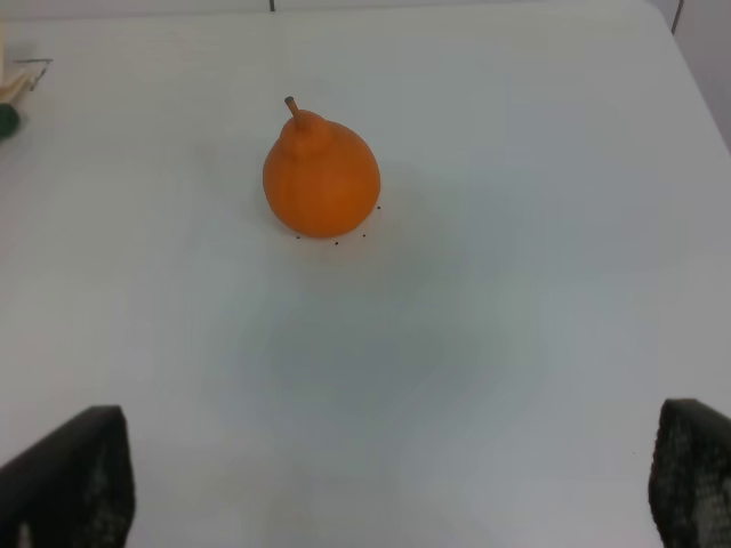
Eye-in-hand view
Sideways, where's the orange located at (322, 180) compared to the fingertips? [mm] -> 30 millimeters to the left.
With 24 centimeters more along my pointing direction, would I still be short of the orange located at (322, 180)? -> Yes.
